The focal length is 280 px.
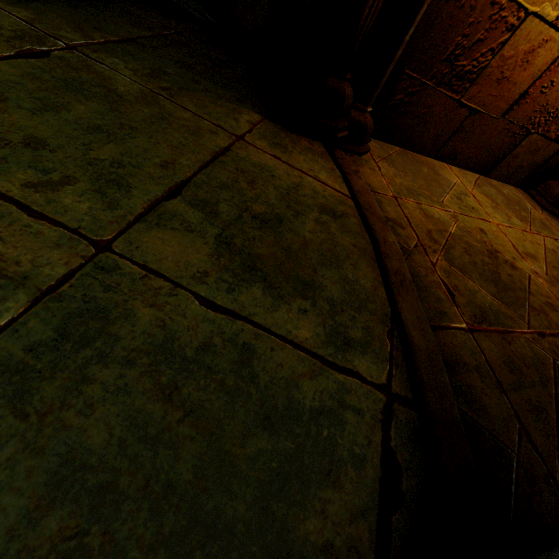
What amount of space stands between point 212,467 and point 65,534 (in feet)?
0.97

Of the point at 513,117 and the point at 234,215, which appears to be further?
the point at 513,117

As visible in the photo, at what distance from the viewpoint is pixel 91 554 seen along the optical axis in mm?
552

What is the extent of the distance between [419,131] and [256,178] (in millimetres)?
2104

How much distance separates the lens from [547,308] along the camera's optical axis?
6.25 feet

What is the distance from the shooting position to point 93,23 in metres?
1.95

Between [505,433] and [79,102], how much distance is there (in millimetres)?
2453

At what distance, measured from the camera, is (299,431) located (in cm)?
82

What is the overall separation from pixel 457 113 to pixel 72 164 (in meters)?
3.10

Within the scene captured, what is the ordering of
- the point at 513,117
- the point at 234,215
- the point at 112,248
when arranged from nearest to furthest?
the point at 112,248
the point at 234,215
the point at 513,117

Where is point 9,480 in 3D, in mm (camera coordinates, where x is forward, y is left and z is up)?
(571, 553, -412)

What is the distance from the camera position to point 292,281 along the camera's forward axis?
3.81ft

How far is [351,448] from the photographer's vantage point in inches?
33.2

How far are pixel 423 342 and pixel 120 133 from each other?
168 centimetres

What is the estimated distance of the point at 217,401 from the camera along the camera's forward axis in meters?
0.79

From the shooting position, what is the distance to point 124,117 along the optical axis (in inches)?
56.4

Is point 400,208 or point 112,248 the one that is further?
point 400,208

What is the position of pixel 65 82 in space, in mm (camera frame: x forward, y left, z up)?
(1437, 1098, 1012)

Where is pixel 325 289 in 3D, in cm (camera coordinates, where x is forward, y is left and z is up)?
(120, -20, -4)

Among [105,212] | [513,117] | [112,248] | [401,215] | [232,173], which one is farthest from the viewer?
[513,117]

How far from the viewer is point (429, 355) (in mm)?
1130

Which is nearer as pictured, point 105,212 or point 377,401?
point 377,401

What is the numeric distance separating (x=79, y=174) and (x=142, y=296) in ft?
2.05
